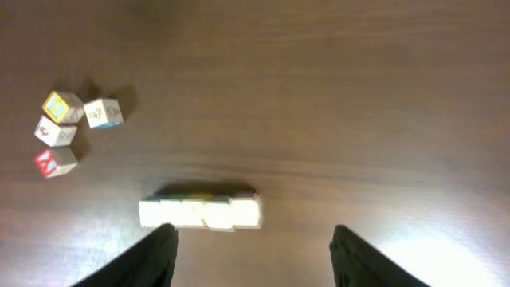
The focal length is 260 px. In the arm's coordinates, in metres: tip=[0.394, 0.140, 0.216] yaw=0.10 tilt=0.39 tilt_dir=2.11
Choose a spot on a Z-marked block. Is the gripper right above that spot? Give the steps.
Z-marked block: pixel (56, 135)
Where the gripper would land: (285, 159)
Error right in the image ~ -0.293 m
Error up in the image ~ 0.026 m
Image right, in the arm's axes = (cos(yaw), sin(yaw)) = (cos(0.10), sin(0.10)) = (0.995, 0.100)
Image up, in the arm's axes = (-sin(yaw), cos(yaw)) = (-0.100, 0.995)
Move = error right * image right + error up * image up = -0.293 * (0.995, 0.100) + 0.026 * (-0.100, 0.995) = (-0.294, -0.003) m
New position = tip + move = (0.394, 0.140) + (-0.294, -0.003) = (0.100, 0.137) m
Length of the move = sqrt((-0.294)**2 + (-0.003)**2) = 0.294 m
Lined up (within 0.02 m)? 0.294 >= 0.02, so no
